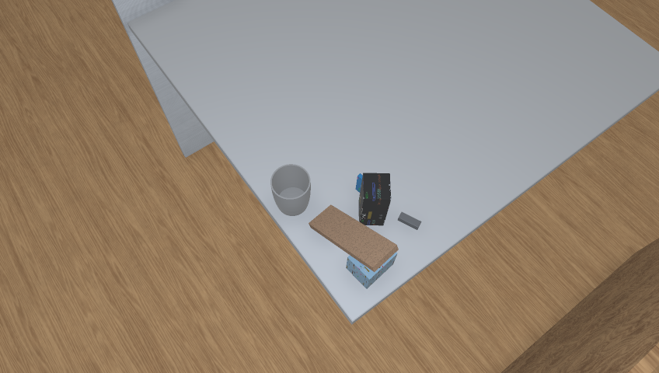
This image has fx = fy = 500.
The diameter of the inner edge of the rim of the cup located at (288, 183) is 3.2 in.
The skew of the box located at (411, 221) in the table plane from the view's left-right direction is 29 deg.
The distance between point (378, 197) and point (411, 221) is 6.0 in.
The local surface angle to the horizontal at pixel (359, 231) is 30 deg.
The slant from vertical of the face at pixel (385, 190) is 90 deg.
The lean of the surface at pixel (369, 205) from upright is 0 deg.
